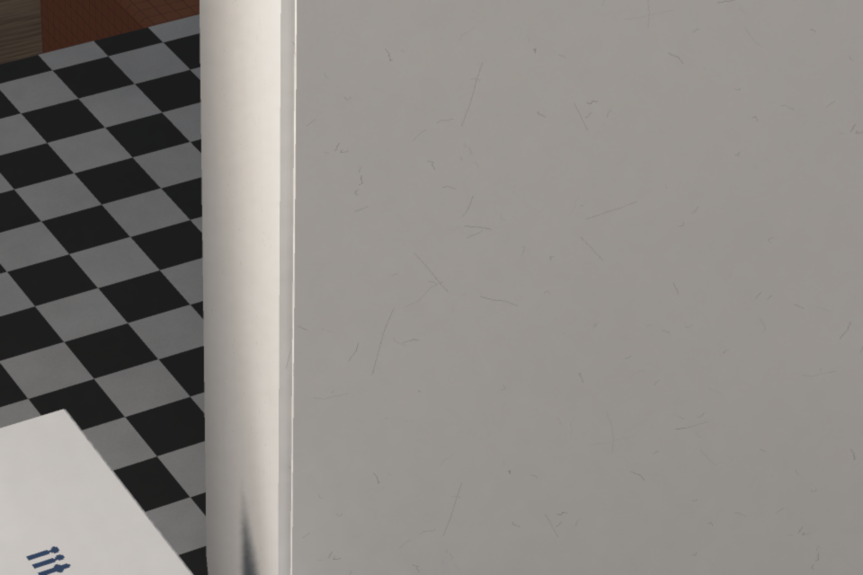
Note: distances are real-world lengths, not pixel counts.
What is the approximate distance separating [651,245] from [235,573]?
0.829 ft

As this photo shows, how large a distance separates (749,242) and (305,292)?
3.41 inches

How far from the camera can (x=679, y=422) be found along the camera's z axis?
60.7cm

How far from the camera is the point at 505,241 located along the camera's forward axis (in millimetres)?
577

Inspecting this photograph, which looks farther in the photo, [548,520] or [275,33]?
[548,520]

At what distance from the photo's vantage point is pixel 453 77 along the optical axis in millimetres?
555

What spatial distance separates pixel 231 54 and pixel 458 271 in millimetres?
152

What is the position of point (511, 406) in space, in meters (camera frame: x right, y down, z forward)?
(0.016, 0.024, 0.600)

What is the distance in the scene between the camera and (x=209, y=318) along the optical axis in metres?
0.891

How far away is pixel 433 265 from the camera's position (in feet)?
1.896

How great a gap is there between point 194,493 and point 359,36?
48.2cm

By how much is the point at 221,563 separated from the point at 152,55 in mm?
416

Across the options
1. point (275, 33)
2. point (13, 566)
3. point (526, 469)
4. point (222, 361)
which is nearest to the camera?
point (275, 33)

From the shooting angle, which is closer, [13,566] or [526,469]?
[526,469]

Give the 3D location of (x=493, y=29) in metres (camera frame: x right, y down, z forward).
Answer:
(0.011, -0.047, 0.550)

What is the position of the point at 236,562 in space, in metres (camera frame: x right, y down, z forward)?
(-0.051, 0.072, 0.788)

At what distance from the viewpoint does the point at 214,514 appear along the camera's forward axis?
911 millimetres

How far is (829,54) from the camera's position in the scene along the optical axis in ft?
1.843

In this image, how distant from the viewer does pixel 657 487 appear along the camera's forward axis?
0.616 metres

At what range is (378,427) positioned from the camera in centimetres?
59.9

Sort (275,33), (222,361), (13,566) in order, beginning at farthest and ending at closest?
(222,361) > (13,566) > (275,33)

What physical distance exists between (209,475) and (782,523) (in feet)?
1.125

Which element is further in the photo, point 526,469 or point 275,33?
point 526,469
